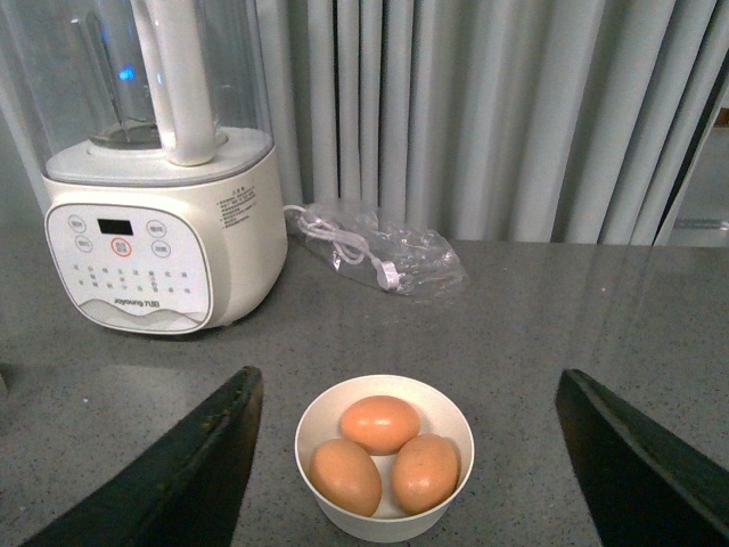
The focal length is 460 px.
Question: How far ahead of your fingertips is the white bowl at (391, 524), counting only the way the gripper faces? Tell me briefly.
Answer: 7.7 cm or so.

Question: In the wrist camera image, does the gripper need to move up or down to point straight at the white bowl at (391, 524)? Tell me briefly.
Answer: Move the hand down.

